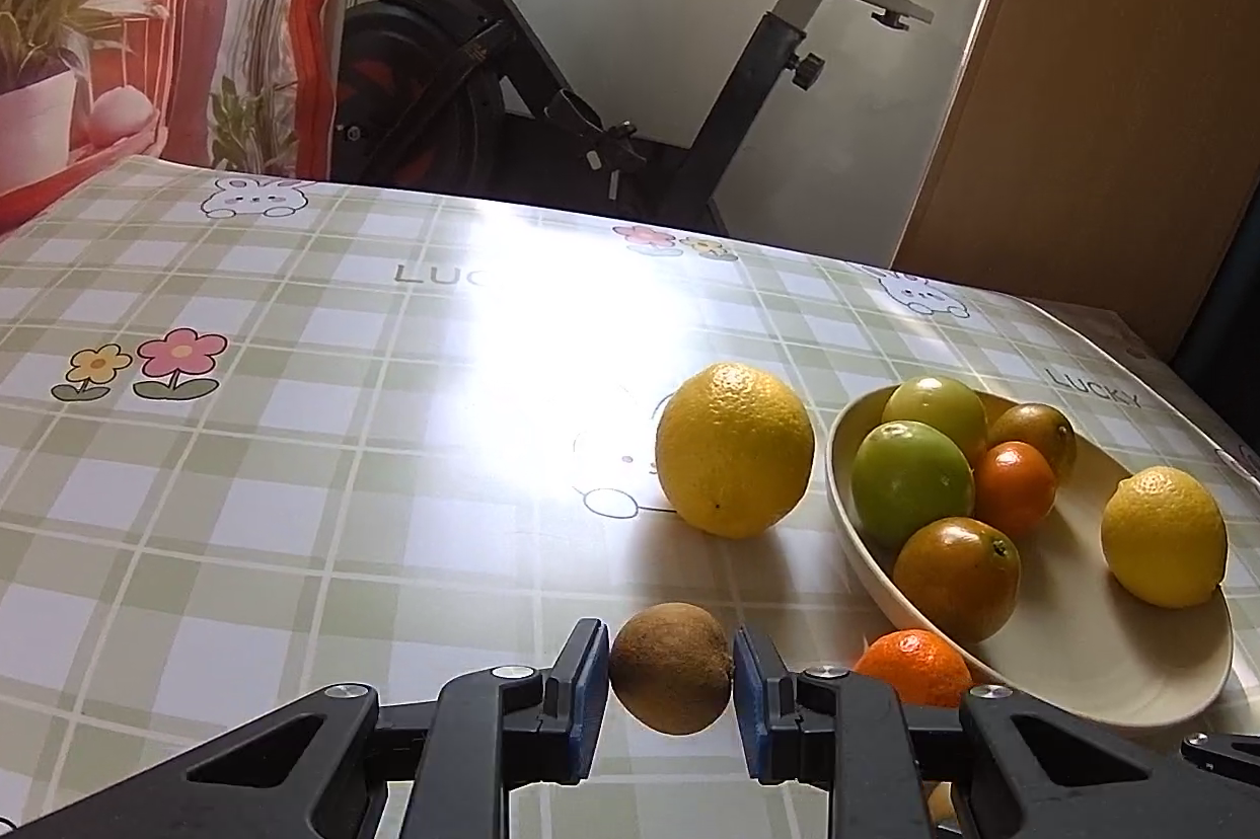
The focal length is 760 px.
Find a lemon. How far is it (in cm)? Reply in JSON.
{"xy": [734, 445], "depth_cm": 23.0}
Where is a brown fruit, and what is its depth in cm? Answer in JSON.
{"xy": [954, 568], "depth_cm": 21.3}
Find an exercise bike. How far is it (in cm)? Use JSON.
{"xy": [425, 61], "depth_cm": 101.6}
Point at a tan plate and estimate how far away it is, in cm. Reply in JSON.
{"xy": [1117, 660], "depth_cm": 24.8}
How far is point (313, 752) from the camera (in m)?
0.076
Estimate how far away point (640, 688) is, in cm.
13.4
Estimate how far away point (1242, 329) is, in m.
0.557
